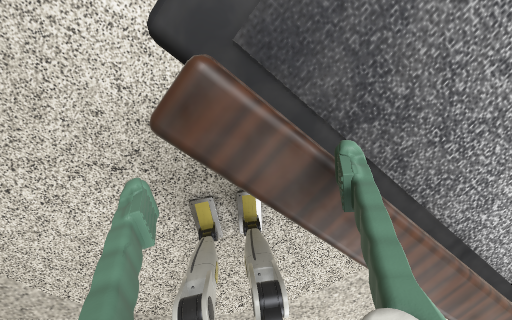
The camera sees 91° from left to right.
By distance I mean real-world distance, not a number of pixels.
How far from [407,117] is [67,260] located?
1422mm

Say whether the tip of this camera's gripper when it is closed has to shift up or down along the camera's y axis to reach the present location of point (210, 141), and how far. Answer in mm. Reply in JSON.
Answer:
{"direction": "up", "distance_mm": 25}

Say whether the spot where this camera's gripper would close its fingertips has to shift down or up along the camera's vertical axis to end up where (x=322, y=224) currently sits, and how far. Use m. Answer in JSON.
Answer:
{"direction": "down", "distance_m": 0.038}

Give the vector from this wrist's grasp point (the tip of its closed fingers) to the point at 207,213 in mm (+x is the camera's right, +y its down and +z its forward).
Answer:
(-202, 219, 921)

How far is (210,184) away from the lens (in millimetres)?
1087

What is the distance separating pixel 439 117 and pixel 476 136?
54 mm

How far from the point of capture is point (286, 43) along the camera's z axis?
200 millimetres

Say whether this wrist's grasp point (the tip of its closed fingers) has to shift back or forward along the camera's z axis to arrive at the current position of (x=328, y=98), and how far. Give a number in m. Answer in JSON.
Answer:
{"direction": "forward", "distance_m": 0.046}

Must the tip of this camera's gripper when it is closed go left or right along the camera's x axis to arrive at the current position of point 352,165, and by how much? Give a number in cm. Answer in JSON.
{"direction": "right", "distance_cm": 6.2}

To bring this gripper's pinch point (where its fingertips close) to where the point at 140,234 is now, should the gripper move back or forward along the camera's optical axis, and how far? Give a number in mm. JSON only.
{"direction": "back", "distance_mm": 35}

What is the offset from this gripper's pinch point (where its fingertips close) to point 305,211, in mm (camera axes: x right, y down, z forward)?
(47, 26, 19)

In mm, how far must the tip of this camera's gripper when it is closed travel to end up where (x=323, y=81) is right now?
111

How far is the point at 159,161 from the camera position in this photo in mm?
1015

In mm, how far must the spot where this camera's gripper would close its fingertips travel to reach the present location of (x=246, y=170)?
7

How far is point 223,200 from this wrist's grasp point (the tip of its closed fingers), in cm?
97.5

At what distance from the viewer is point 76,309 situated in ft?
4.103

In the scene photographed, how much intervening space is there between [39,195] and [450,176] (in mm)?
1298

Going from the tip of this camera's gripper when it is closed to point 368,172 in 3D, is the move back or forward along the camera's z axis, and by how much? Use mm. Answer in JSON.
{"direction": "back", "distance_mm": 41}

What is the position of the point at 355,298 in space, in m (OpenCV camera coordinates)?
(0.597, 0.831, 1.516)

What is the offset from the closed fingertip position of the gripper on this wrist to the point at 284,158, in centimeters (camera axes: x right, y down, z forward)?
(2.8, -1.4, -0.2)
